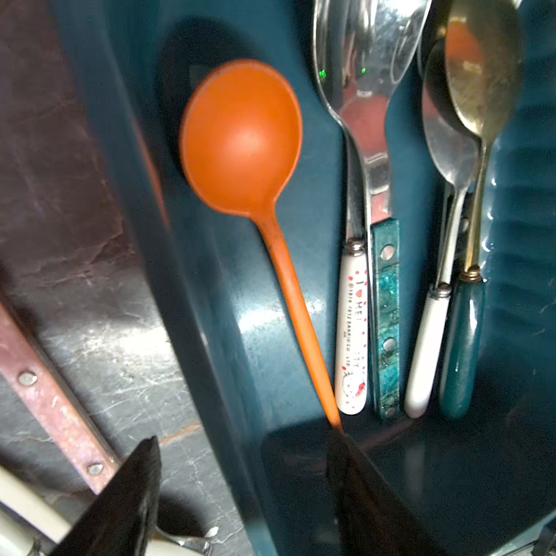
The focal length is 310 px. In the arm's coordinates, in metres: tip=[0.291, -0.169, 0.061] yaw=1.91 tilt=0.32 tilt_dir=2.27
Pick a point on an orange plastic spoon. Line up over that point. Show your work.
Orange plastic spoon: pixel (241, 124)
Spot straight below the gripper: (246, 452)
Offset right in the picture ≈ 0.008 m
Offset up in the picture ≈ 0.088 m
Picture right, in the arm's axes = (cos(yaw), sin(yaw)) = (cos(1.91), sin(1.91)) = (-0.333, 0.943)
Picture up, in the arm's axes = (-sin(yaw), cos(yaw)) = (-0.943, -0.333)
Move = offset right × picture right + offset up × picture up = 0.008 × (-0.333, 0.943) + 0.088 × (-0.943, -0.333) = (-0.086, -0.022) m
Goal = tip + move = (0.291, -0.169) + (-0.086, -0.022) = (0.205, -0.191) m
Distance to move = √((-0.086)² + (-0.022)²) = 0.089 m
Lined up to begin with (within 0.02 m)? 0.089 ≥ 0.02, so no
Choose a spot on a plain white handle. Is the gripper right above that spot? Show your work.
Plain white handle: pixel (430, 337)
Spot straight below the gripper: (246, 452)
Offset right in the picture ≈ 0.103 m
Offset up in the picture ≈ 0.002 m
Picture right, in the arm's axes = (cos(yaw), sin(yaw)) = (cos(1.91), sin(1.91)) = (-0.333, 0.943)
Picture up, in the arm's axes = (-sin(yaw), cos(yaw)) = (-0.943, -0.333)
Move = offset right × picture right + offset up × picture up = 0.103 × (-0.333, 0.943) + 0.002 × (-0.943, -0.333) = (-0.036, 0.096) m
Goal = tip + move = (0.291, -0.169) + (-0.036, 0.096) = (0.255, -0.073) m
Distance to move = √((-0.036)² + 0.096²) = 0.103 m
Lined up (within 0.02 m)? 0.103 ≥ 0.02, so no
